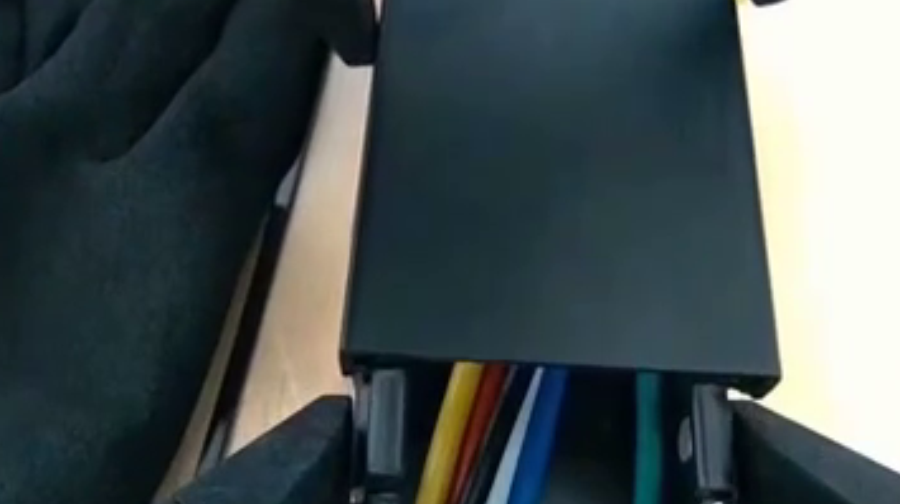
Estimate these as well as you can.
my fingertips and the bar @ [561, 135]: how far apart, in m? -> approx. 0.040 m
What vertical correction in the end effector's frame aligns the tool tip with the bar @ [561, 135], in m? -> 0.040 m up
